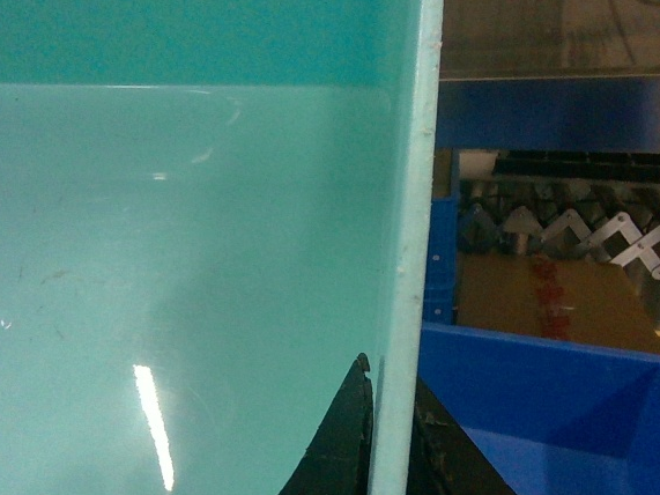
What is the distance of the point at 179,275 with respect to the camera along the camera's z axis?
0.174 meters

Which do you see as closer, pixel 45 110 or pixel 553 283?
pixel 45 110

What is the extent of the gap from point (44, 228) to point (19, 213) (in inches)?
0.55

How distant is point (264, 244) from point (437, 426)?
111 millimetres

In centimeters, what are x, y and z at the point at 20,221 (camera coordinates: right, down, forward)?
(-12.5, -1.0, 19.1)

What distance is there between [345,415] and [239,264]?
10.4 cm

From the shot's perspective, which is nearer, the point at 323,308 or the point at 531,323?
the point at 323,308

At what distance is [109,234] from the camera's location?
7.23 inches

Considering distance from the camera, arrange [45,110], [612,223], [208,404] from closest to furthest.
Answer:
[208,404] → [45,110] → [612,223]

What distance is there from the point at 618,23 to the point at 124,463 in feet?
2.304

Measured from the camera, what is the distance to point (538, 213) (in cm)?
120.2

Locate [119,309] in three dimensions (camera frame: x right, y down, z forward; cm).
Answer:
(-7.8, 2.3, 17.3)

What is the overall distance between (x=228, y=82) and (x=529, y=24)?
57.0 centimetres

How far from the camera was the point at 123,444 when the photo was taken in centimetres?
15.5

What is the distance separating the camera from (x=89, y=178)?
191 millimetres

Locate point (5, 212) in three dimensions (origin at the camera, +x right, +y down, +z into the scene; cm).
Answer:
(-13.3, -1.4, 19.3)

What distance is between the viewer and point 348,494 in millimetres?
63

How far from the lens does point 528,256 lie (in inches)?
46.49

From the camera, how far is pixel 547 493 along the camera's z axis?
1.876ft

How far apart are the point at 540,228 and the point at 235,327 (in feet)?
3.863

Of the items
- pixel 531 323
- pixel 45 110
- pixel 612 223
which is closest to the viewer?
pixel 45 110

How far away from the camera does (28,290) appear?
0.181m
